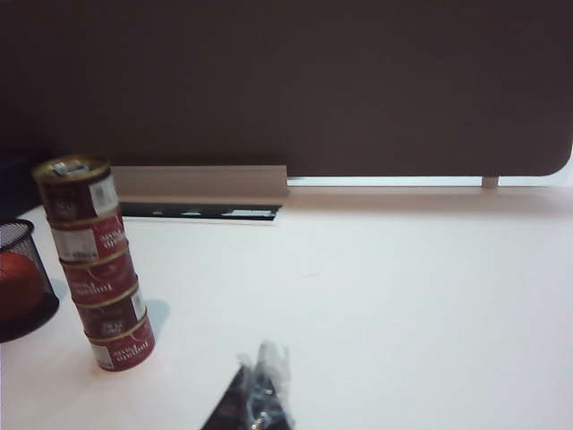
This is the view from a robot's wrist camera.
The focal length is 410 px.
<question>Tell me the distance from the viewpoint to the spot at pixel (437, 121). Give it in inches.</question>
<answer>Around 24.2 inches</answer>
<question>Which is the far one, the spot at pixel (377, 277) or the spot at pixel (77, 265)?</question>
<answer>The spot at pixel (377, 277)</answer>
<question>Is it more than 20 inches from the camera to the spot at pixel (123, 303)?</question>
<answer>No</answer>
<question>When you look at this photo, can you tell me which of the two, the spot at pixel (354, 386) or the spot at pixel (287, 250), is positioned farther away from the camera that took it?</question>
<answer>The spot at pixel (287, 250)</answer>
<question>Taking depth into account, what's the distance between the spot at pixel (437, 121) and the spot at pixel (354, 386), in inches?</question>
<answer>Around 17.1 inches</answer>
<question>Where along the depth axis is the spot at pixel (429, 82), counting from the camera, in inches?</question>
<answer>Around 23.3 inches</answer>
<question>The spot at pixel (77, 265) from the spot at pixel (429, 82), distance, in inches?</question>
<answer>Around 20.2 inches</answer>
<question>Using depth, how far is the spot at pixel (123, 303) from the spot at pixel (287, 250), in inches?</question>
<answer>Around 9.1 inches</answer>
